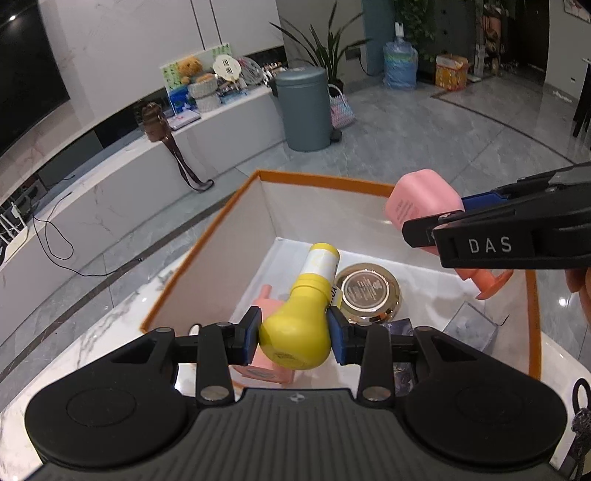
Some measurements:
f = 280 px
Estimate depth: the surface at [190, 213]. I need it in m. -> 1.14 m
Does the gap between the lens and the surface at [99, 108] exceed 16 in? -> yes
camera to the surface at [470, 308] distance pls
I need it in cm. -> 22 cm
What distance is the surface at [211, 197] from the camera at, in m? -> 1.19 m
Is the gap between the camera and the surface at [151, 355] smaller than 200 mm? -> yes
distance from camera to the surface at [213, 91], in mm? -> 1125 mm
